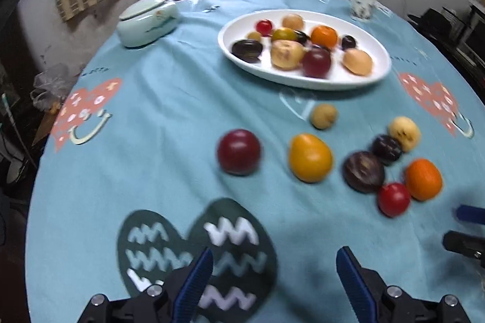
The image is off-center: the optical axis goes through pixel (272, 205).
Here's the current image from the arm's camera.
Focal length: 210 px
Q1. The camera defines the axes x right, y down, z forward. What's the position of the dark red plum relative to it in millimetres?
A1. (-27, -33, 162)

